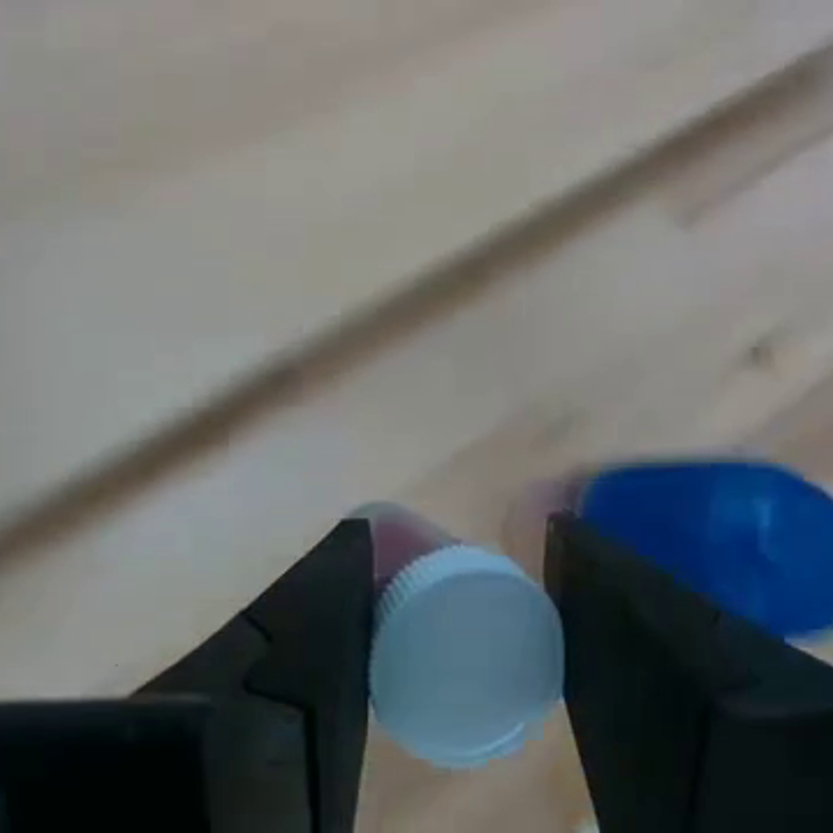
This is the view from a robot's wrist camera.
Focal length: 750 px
**Question:** I'd like to know the width of the white cap located at (466, 646).
**Answer:** 24 millimeters

